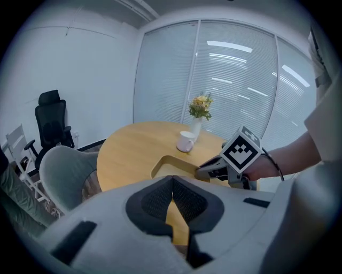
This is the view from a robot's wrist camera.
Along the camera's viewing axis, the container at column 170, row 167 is 10.6 in out.
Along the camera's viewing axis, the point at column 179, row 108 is 44.3 in out.
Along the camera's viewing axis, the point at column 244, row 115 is 29.4 in out.
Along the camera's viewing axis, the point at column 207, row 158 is 16.6 in out.
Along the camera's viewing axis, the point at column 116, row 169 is 9.9 in out.
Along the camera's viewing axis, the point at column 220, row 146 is 23.3 in out.
